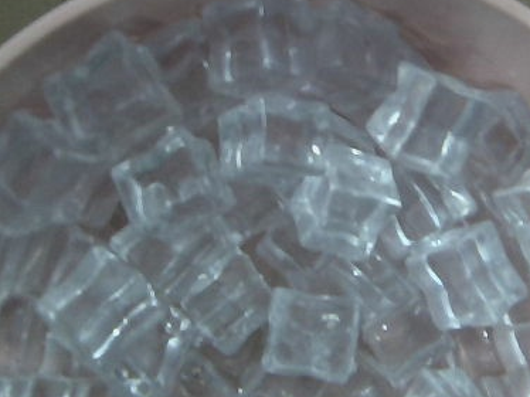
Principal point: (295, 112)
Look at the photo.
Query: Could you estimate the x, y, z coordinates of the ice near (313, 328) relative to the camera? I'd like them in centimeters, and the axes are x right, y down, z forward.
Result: (0.6, 6.4, 19.5)
